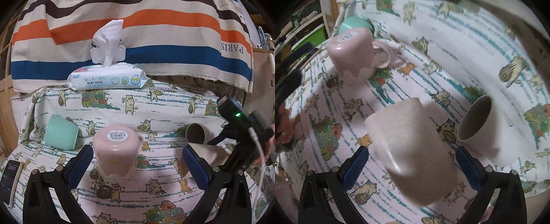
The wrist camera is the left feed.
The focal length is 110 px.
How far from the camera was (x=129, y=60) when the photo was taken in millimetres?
312

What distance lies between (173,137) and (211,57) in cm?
30.0

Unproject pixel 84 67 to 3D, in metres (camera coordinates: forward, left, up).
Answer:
(0.276, 0.162, 0.149)

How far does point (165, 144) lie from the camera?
300mm

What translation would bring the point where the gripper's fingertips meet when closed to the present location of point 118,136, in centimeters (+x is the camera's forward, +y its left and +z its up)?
(4.0, 3.0, -0.1)

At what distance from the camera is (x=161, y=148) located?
0.284 metres

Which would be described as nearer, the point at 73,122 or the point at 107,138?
the point at 107,138

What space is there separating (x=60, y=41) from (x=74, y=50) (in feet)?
0.207

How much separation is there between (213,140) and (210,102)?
0.168 metres

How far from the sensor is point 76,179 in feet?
0.212

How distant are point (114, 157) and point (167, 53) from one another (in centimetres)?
32.6

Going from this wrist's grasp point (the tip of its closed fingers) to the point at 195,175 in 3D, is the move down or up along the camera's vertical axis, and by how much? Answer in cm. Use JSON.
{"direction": "down", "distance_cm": 1.7}

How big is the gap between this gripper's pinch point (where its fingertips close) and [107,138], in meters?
0.057

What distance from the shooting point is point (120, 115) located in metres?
0.280

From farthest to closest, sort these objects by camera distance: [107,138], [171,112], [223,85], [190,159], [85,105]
1. [223,85]
2. [171,112]
3. [85,105]
4. [107,138]
5. [190,159]

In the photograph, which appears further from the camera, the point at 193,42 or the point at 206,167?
the point at 193,42

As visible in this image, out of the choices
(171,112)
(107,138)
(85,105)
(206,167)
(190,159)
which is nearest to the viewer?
(206,167)

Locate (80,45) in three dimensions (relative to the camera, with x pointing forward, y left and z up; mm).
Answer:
(241, 176, 217)

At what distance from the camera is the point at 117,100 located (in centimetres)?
27.0

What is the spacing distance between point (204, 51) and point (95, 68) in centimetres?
32.8

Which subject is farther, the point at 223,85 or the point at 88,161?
the point at 223,85

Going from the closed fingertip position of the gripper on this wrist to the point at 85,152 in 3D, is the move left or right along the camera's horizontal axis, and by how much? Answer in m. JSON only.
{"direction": "left", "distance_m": 0.050}

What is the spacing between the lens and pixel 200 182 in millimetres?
59

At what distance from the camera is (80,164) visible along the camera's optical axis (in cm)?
7.8

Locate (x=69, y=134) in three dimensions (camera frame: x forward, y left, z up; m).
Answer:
(0.234, 0.175, -0.050)

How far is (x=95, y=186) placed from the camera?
157 mm

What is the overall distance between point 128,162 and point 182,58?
13.36 inches
